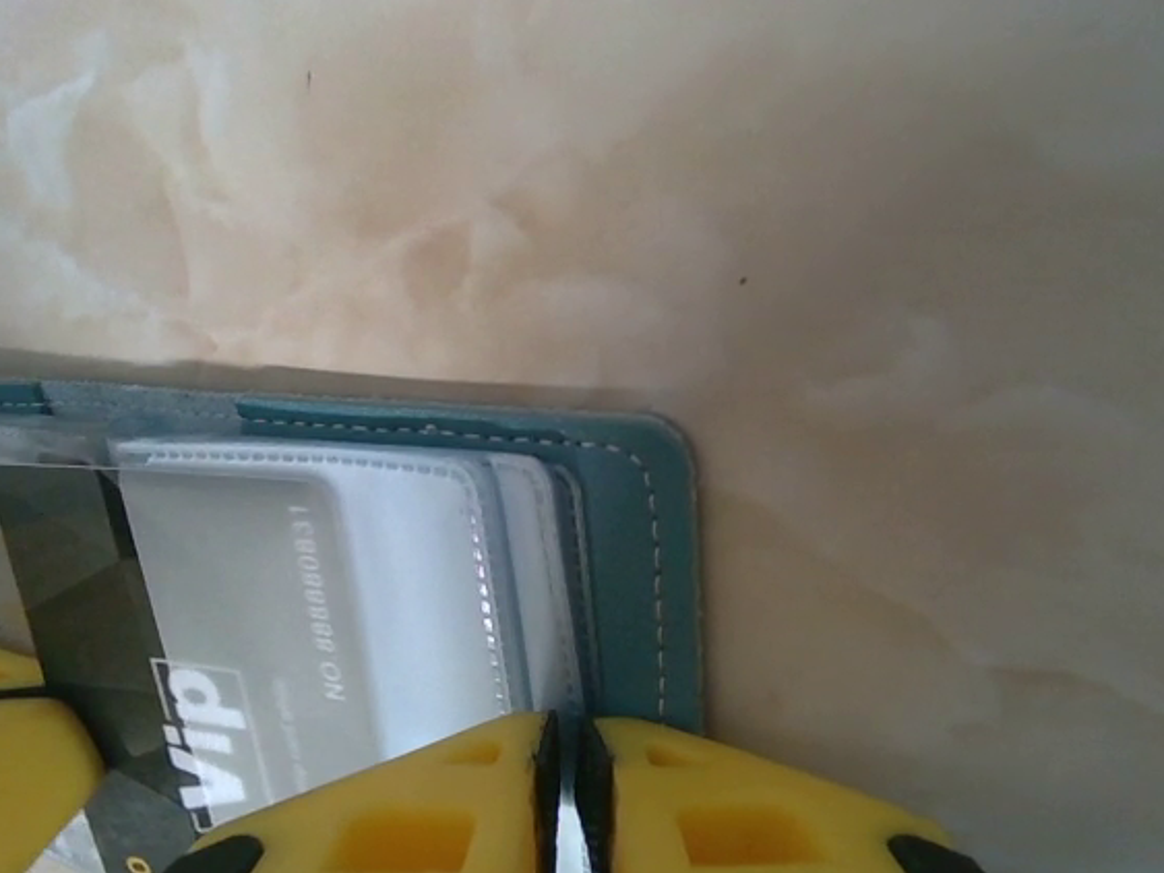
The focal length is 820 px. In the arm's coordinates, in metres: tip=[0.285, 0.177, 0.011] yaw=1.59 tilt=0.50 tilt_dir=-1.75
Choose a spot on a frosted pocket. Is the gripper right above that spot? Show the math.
Frosted pocket: at (397, 561)
Where the gripper would land: (578, 750)
Offset right in the image ≈ -0.022 m
Offset up in the image ≈ 0.021 m
Image right, in the arm's axes = (cos(yaw), sin(yaw)) = (cos(1.59), sin(1.59)) = (-0.019, 1.000)
Image up, in the arm's axes = (-sin(yaw), cos(yaw)) = (-1.000, -0.019)
Move = offset right · image right + offset up · image up = -0.022 · (-0.019, 1.000) + 0.021 · (-1.000, -0.019) = (-0.021, -0.022) m
New position = tip + move = (0.285, 0.177) + (-0.021, -0.022) = (0.264, 0.155) m
Distance to move = √((-0.021)² + (-0.022)²) = 0.030 m
Lined up (within 0.02 m)? 0.030 ≥ 0.02, so no
